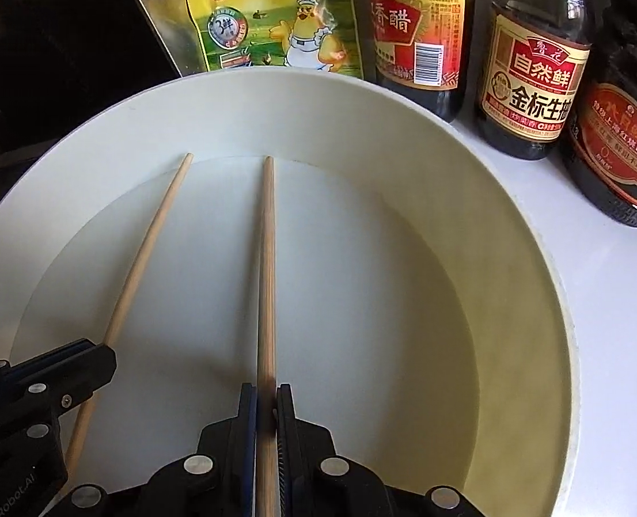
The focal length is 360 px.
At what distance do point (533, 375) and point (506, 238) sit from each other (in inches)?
1.73

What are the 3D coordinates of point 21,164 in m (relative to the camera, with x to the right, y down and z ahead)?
(-0.367, -0.142, 0.323)

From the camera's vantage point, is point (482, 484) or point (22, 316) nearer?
point (482, 484)

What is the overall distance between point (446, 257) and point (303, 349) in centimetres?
7.4

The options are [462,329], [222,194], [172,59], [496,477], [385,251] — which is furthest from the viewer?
[172,59]

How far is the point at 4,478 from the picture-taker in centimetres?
4.5

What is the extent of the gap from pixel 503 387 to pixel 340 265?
0.09 meters

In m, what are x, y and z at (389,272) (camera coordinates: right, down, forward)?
(0.032, 0.005, 0.156)

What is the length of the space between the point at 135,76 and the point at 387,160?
211 millimetres

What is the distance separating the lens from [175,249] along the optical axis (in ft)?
0.58

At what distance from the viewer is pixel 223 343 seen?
14.8cm

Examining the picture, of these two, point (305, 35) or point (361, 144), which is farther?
point (305, 35)

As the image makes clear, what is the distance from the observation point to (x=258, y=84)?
6.24 inches

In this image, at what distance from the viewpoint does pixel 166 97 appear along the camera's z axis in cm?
16.6

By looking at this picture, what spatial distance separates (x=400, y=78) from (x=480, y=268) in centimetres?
14.3

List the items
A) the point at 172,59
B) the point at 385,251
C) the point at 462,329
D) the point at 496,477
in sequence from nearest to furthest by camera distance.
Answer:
1. the point at 496,477
2. the point at 462,329
3. the point at 385,251
4. the point at 172,59

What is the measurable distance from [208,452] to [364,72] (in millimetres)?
264

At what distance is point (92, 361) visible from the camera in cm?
12.0

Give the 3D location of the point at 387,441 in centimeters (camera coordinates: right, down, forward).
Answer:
(2.9, 6.9, 12.2)

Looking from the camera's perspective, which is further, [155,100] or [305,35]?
[305,35]

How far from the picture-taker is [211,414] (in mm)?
133

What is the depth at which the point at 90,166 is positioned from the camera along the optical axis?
17.9cm

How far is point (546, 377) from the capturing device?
0.272ft
